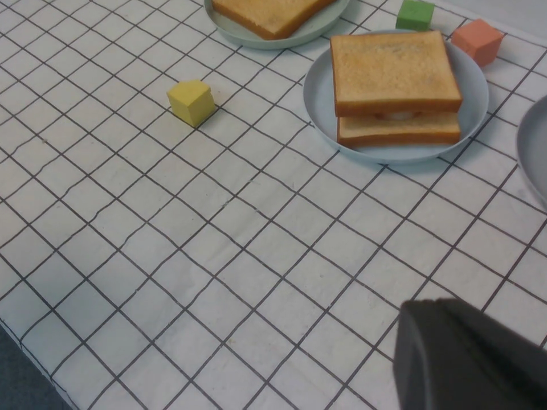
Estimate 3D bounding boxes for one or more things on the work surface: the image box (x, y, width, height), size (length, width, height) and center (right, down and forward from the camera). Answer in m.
- yellow block: [167, 80, 48, 48], [0.038, 0.037, 0.034], [-0.091, -0.113, 0.574] m

